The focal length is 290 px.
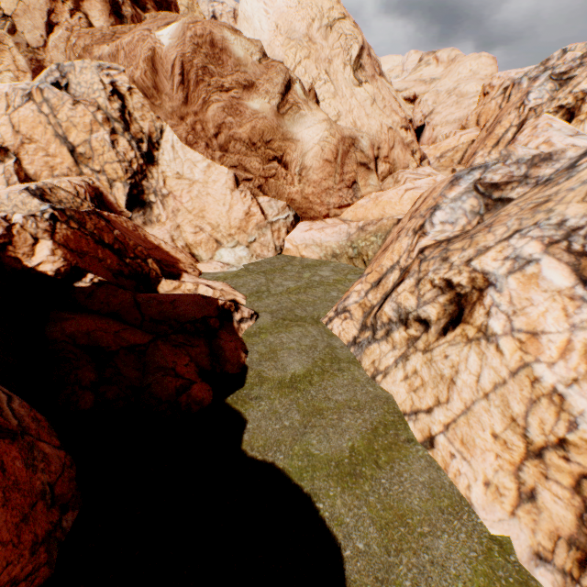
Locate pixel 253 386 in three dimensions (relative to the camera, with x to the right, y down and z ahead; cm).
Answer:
(-124, 288, 909)

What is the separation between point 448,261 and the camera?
7.96 m

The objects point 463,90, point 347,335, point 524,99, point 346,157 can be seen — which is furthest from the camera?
point 463,90

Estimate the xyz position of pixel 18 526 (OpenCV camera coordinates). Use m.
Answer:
(-3.94, 3.35, 4.21)

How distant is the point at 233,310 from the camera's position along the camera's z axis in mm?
12141

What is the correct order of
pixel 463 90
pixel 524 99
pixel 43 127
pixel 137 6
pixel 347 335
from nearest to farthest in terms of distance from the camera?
pixel 347 335
pixel 43 127
pixel 524 99
pixel 137 6
pixel 463 90

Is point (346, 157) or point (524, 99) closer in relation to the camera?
point (346, 157)

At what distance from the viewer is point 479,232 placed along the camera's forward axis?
26.0ft

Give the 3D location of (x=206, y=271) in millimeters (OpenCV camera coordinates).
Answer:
(-5168, -1285, 17500)

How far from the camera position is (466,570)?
5.27 m

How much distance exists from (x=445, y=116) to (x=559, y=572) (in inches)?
2399

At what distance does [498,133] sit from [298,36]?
65.7ft

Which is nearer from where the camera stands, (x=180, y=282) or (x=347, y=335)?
(x=347, y=335)

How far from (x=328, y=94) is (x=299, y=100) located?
18.9ft

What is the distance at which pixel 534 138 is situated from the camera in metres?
11.7

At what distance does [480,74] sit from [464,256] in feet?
218

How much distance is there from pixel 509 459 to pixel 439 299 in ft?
12.6

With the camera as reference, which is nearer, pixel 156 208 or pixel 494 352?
pixel 494 352

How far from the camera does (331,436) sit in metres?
7.63

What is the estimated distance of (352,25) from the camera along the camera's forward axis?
24.9 meters

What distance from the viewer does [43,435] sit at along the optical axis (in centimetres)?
560

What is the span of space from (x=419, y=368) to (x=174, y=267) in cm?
1307

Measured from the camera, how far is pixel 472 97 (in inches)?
1935
